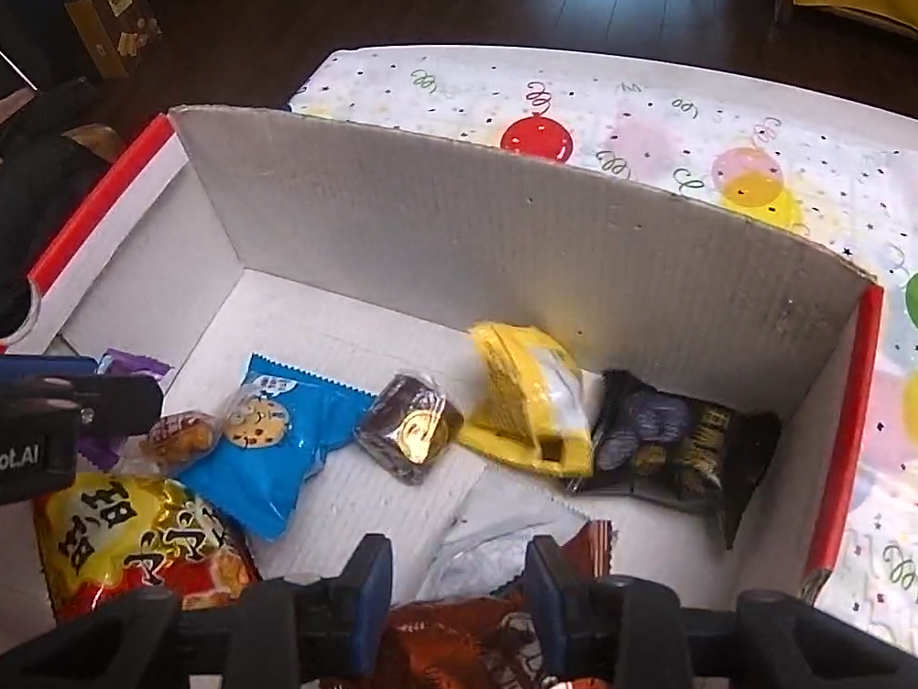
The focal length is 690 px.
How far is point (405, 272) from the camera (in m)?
0.290
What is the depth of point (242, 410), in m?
0.251
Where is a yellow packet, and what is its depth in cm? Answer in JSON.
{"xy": [531, 423], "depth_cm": 25.0}
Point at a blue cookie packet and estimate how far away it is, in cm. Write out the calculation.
Position in the image: (288, 419)
Endpoints: (228, 412), (319, 468)
Size in the image = √((319 − 228)² + (468 − 412)²) = 107 px
Real size ≈ 4.1 cm
Distance from the camera = focal length × real size / size in the image = 690 × 4.1 / 107 = 26.4 cm
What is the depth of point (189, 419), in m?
0.233
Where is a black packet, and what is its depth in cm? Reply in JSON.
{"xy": [664, 448], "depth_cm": 24.4}
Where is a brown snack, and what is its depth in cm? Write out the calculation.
Position in the image: (409, 423)
Endpoints: (380, 464), (437, 388)
Size in the image = √((437 − 380)² + (464 − 388)²) = 95 px
Real size ≈ 3.8 cm
Distance from the camera = focal length × real size / size in the image = 690 × 3.8 / 95 = 27.6 cm
